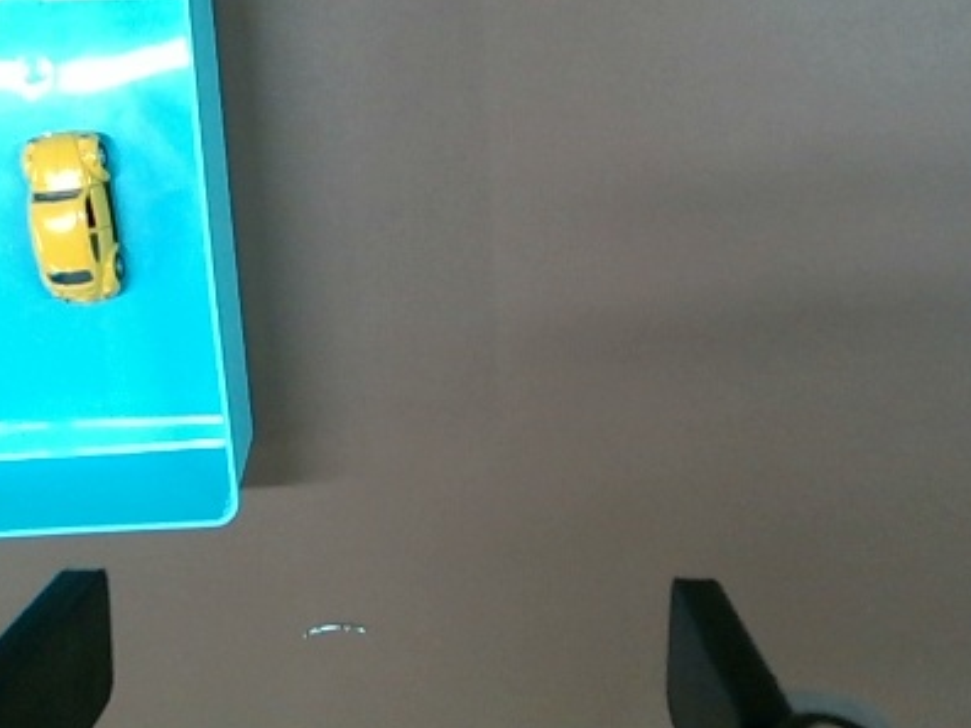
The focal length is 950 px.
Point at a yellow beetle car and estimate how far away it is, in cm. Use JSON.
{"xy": [64, 163], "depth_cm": 56.5}
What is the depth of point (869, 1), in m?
0.587
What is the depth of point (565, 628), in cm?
65.7
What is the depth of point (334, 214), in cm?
60.3
